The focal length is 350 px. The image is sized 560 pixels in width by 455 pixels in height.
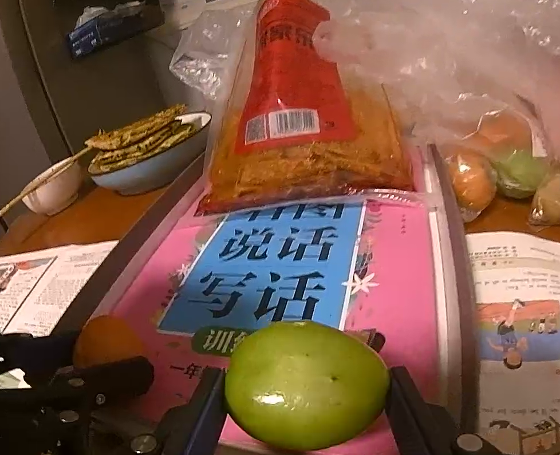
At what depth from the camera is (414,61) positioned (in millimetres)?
219

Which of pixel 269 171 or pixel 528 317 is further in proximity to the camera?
pixel 269 171

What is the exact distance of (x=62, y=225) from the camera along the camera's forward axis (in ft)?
1.390

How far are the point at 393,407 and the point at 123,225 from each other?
0.345m

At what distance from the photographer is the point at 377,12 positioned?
0.808 ft

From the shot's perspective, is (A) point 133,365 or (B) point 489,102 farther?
(B) point 489,102

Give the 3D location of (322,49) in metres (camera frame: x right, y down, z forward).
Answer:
(0.030, -0.143, 0.254)

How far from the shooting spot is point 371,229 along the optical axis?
23.5 centimetres

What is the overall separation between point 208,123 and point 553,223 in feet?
1.288

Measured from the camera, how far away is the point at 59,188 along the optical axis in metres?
0.455

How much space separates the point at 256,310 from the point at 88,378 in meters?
0.103

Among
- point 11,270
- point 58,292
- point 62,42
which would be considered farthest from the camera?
point 62,42

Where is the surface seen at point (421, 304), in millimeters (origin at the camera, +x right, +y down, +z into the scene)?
(75, 39, 172)

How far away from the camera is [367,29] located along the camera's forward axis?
0.816 feet

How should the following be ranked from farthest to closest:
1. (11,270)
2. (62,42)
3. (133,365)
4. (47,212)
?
(62,42)
(47,212)
(11,270)
(133,365)

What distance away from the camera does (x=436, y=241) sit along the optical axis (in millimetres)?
209

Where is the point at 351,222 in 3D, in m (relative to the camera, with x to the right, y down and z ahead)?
(0.051, -0.004, 0.249)

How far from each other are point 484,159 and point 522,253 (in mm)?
77

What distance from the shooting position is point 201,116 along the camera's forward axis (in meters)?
0.501

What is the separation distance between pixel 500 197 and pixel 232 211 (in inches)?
8.75

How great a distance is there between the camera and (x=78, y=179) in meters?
0.490

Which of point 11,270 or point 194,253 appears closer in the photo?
point 194,253

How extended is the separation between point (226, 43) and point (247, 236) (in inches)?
12.32
